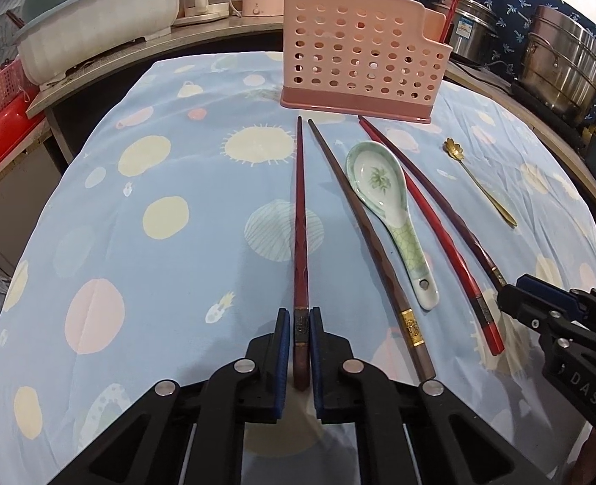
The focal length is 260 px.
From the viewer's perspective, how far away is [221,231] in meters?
0.156

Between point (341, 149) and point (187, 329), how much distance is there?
7.23 inches

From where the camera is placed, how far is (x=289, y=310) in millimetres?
130

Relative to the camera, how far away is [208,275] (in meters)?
0.138

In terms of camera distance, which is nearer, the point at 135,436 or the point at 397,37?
the point at 135,436

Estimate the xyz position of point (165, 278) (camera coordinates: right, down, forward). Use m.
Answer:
(-0.075, 0.020, 0.134)

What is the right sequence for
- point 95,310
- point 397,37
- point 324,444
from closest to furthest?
1. point 324,444
2. point 95,310
3. point 397,37

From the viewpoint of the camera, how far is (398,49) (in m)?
0.198

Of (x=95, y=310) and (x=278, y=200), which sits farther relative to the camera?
(x=278, y=200)

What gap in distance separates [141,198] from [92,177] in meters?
0.078

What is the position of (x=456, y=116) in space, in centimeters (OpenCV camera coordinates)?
(22.9, -18.4, 29.4)

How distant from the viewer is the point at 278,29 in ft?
1.529

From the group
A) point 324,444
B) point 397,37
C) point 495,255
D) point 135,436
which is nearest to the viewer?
point 135,436

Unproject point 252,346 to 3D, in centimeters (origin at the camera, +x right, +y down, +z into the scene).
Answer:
(-1.7, 3.9, 9.2)

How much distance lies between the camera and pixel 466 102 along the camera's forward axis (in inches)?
12.83

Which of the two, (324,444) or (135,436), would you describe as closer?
(135,436)

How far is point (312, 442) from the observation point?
89mm

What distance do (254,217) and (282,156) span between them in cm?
6.9

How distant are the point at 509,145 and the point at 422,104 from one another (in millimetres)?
166

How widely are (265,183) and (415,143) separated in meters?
0.162

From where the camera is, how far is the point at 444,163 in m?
0.219

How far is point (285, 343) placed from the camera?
0.095 meters

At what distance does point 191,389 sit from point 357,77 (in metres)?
0.290
